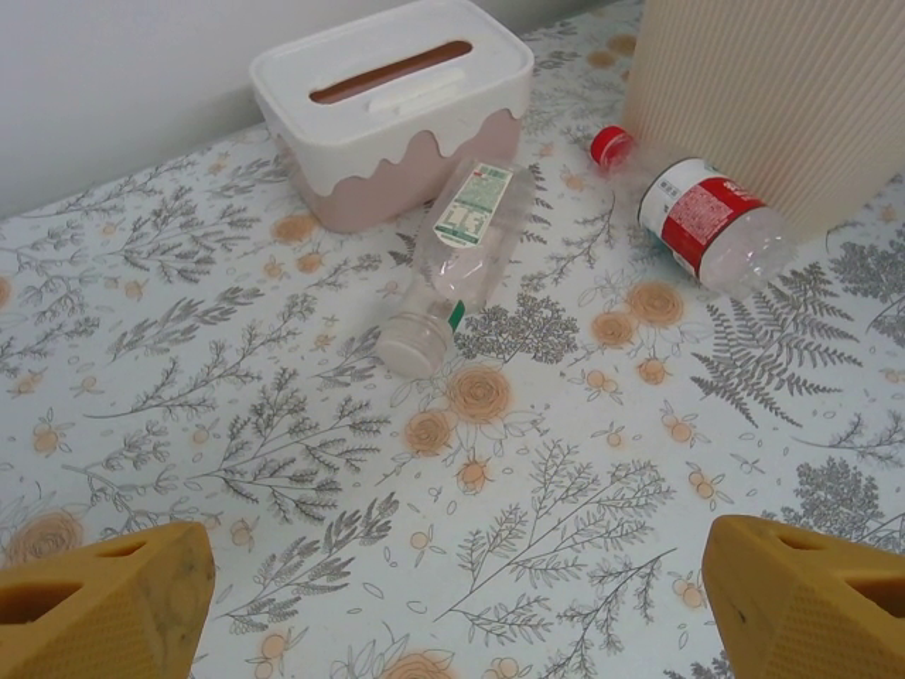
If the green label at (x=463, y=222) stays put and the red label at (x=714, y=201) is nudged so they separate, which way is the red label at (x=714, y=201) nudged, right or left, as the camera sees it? Right.
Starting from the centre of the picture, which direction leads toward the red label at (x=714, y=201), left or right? Right.
